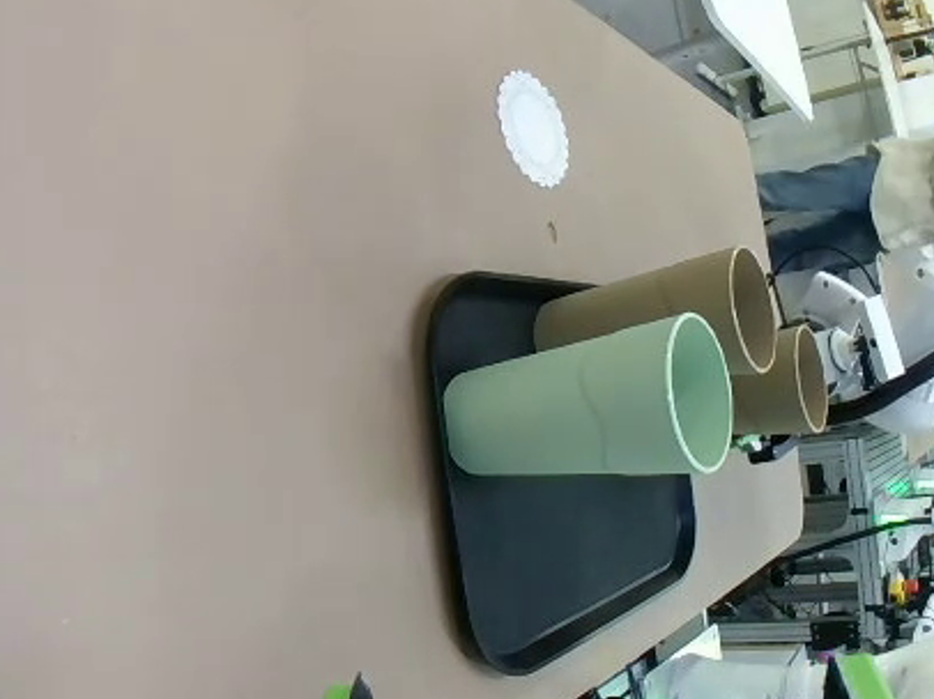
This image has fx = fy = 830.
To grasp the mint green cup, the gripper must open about 72 mm.
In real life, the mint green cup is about 171 mm long.
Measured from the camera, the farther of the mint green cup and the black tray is the black tray.
